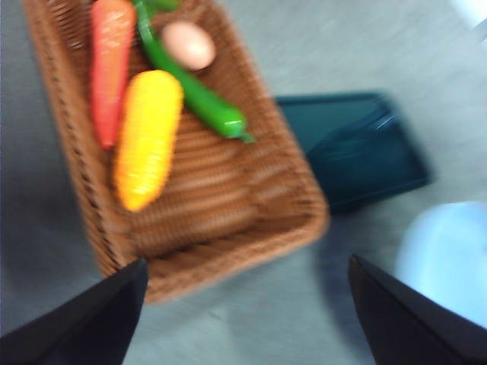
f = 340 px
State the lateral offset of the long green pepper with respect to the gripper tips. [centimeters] 5.2 left
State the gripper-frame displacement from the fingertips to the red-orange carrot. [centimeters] 12.5 left / 5.8 up / 22.2 forward
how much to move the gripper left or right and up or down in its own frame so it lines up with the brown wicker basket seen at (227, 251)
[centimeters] 1.8 left / 7.6 down
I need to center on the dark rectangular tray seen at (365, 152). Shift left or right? right
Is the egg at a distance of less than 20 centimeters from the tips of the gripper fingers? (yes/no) no
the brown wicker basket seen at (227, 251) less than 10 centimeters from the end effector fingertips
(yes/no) no
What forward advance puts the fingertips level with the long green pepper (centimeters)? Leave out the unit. 25.7
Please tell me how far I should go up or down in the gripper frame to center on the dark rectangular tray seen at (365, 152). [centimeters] 5.6 down
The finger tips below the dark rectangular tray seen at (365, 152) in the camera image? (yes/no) yes
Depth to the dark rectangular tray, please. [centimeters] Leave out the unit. 47.7
